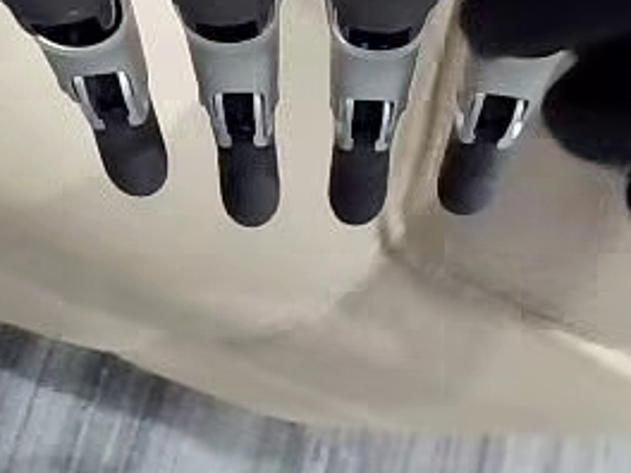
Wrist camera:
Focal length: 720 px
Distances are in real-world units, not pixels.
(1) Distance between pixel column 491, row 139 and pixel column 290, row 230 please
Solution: 8.1 inches
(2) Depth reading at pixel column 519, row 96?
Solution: 4.9 inches
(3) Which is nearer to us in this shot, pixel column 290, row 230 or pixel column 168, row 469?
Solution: pixel column 290, row 230
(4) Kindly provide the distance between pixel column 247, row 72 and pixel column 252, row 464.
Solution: 24.8 inches
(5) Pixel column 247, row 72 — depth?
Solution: 5.7 inches
